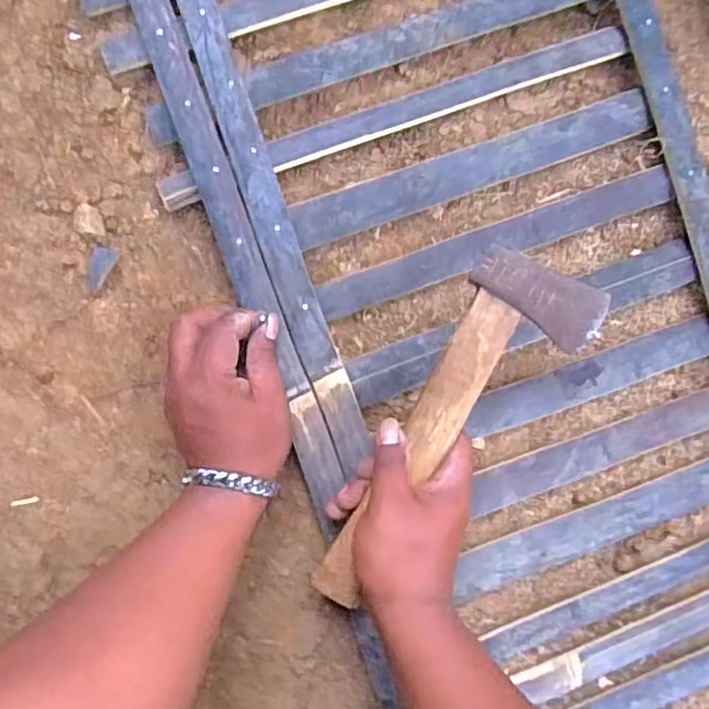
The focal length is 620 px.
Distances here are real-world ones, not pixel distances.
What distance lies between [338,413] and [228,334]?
10.4cm

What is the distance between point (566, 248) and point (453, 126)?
132 mm

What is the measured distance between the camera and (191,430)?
39.0 centimetres

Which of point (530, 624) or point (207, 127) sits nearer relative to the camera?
point (207, 127)

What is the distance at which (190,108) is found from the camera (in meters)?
0.441

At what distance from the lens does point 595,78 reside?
49.8 cm

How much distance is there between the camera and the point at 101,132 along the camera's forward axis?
451mm

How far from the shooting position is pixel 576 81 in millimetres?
493

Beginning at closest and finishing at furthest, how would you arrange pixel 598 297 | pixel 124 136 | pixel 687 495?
1. pixel 598 297
2. pixel 124 136
3. pixel 687 495

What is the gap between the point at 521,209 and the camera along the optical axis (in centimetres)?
49.3

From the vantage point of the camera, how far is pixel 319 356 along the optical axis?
453mm

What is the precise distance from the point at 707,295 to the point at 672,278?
31mm

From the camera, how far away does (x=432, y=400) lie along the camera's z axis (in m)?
0.423

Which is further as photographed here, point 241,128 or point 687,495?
point 687,495

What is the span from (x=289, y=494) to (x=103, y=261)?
0.733ft

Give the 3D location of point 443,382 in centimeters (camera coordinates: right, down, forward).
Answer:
(6.1, 1.9, 42.4)

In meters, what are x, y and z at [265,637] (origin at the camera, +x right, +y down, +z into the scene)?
(-0.068, 0.216, 0.472)

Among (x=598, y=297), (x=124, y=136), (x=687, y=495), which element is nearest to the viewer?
(x=598, y=297)

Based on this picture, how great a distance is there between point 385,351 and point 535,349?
12.8cm

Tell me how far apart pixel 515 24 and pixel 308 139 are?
18.7 centimetres

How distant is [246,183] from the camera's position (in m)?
0.446

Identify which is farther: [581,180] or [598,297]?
[581,180]

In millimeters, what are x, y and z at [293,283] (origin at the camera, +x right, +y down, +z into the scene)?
(-45, -52, 453)
